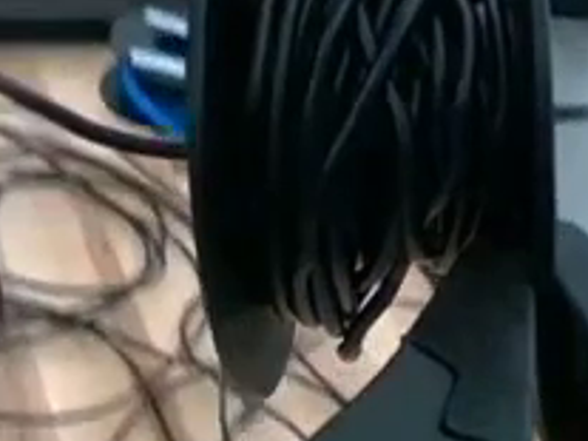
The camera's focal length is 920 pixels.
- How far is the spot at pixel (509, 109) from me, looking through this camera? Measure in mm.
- The spot at pixel (509, 109) sits about 105 mm away.
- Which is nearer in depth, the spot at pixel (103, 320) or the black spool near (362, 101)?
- The black spool near (362, 101) is closest.
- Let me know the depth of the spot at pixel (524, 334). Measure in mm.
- Estimated at 73 mm.
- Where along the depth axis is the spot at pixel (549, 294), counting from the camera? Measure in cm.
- It's roughly 8.2 cm from the lens.
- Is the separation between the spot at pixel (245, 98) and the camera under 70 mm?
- No.
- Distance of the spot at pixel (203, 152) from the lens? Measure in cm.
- Estimated at 10.9 cm.
